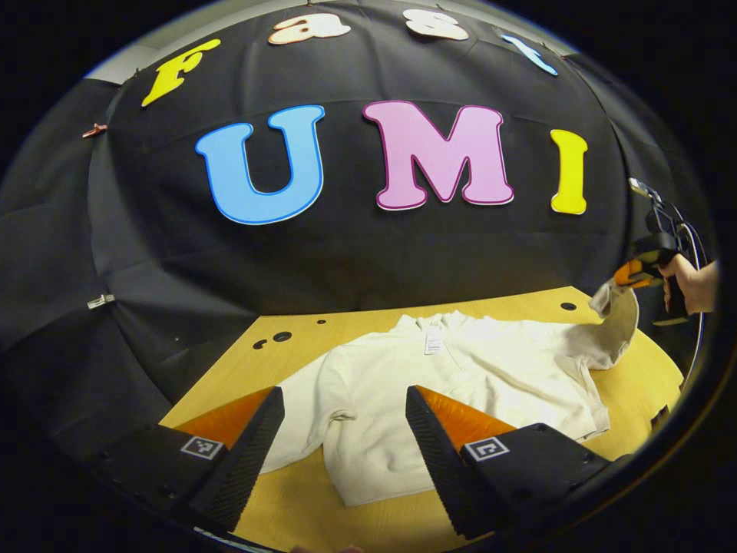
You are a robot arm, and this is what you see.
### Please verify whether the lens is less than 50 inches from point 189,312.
Yes

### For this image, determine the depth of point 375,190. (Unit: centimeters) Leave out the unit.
52.4

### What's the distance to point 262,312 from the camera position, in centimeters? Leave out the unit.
70.9

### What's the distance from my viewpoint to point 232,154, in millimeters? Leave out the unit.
482

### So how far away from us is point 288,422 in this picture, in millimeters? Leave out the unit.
316

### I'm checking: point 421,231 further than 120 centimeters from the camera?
No

